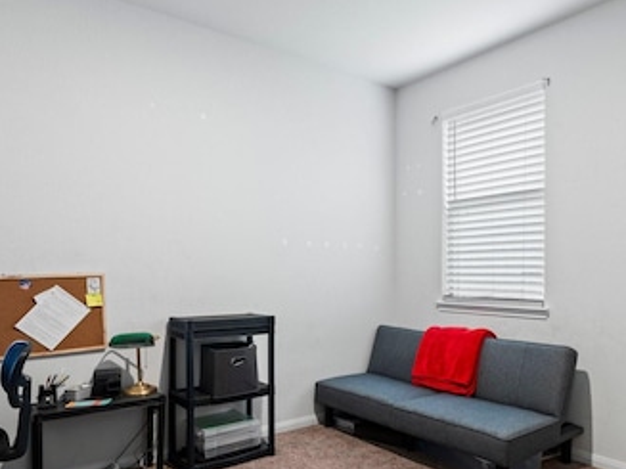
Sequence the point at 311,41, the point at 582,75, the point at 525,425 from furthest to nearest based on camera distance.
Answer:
1. the point at 311,41
2. the point at 582,75
3. the point at 525,425

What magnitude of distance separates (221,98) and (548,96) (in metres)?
2.09

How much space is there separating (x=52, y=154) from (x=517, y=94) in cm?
279

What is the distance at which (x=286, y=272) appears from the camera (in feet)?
12.6

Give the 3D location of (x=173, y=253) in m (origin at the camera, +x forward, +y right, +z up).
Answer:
(3.42, -0.84, -0.13)

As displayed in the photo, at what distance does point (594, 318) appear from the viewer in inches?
114

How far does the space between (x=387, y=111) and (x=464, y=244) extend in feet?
4.38

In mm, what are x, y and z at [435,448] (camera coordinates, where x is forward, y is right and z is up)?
(3066, 750, -1304)

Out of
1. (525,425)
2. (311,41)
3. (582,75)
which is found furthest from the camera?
(311,41)

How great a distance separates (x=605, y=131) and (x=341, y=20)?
1713 mm

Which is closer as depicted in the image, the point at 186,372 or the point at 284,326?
the point at 186,372

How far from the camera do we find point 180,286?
3439 mm

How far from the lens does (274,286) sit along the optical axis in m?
3.80

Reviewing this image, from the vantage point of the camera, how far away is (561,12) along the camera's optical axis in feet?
10.2

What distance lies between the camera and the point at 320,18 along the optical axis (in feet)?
11.2

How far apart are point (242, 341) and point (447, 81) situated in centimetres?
241

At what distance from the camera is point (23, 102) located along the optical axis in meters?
3.04

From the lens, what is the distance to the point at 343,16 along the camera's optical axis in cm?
336

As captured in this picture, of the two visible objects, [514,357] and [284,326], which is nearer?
[514,357]

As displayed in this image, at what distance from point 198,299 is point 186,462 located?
0.99 m

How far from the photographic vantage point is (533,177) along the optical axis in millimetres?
3356

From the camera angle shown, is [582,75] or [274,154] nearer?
[582,75]

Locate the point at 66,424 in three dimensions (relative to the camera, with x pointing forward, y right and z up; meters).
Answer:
(3.01, -1.32, -1.04)
